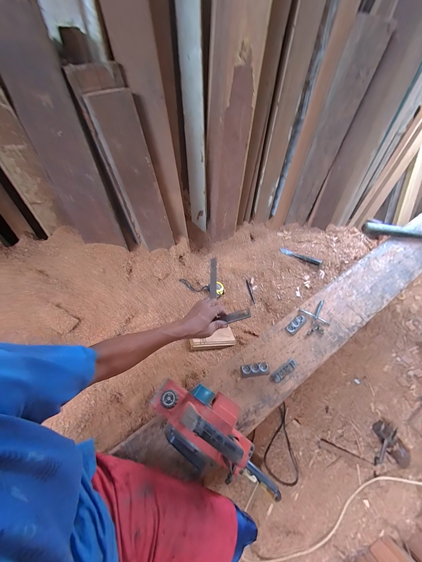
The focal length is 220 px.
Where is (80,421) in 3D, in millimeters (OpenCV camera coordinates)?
(-336, 362, 556)

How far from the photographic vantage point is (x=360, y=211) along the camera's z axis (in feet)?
4.81

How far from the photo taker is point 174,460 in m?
0.52

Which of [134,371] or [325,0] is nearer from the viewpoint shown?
[134,371]

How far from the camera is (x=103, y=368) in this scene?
446 mm

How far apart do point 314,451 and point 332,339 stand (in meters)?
0.71

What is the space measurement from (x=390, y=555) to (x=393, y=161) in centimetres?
192.8

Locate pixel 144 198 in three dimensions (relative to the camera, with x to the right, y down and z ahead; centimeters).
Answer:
(-23.1, -28.6, 74.6)

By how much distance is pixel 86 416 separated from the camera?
0.56 metres

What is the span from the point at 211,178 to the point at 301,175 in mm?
509

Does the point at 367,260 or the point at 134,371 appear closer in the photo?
the point at 134,371

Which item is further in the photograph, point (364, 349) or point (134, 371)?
point (364, 349)

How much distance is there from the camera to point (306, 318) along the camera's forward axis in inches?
28.40

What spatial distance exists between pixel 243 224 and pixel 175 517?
1111 mm

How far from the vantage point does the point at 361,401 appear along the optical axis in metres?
1.12

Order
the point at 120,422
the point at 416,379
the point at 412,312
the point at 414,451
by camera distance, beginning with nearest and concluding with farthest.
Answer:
the point at 120,422 → the point at 414,451 → the point at 416,379 → the point at 412,312

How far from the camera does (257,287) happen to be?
3.270 ft

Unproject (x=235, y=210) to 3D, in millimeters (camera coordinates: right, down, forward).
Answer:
(120, -343, 1043)

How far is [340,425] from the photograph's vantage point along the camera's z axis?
1057mm

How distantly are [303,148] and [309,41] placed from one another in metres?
0.37

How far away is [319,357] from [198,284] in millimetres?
512

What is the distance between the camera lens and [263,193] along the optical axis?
1.14m

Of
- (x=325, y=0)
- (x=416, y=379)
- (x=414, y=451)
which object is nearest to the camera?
(x=325, y=0)
